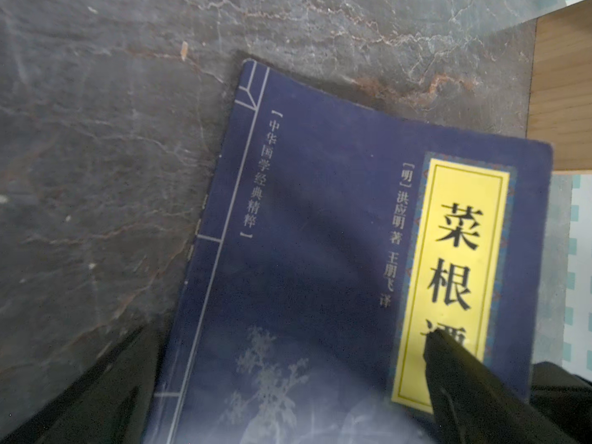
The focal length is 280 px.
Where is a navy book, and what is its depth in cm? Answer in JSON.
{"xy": [369, 237], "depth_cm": 12.0}
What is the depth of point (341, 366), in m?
0.11
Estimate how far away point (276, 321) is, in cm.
11.2
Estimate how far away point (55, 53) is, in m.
0.08
